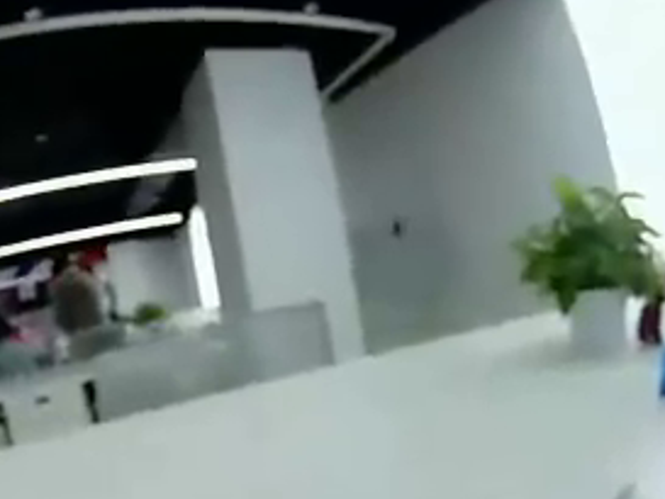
Question: Identify the one closer to the camera: point (412, 427) or point (157, 492). Format: JSON
Answer: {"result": "point (157, 492)"}

Question: Identify the one closer to the camera: point (40, 312) or point (13, 142). Format: JSON
Answer: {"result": "point (13, 142)"}

Question: Identify the one closer to the camera: point (8, 310) or point (25, 385). Format: JSON
Answer: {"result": "point (25, 385)"}

Question: depth from camera for point (130, 405)
Use meters. Format: JSON
Answer: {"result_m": 1.24}

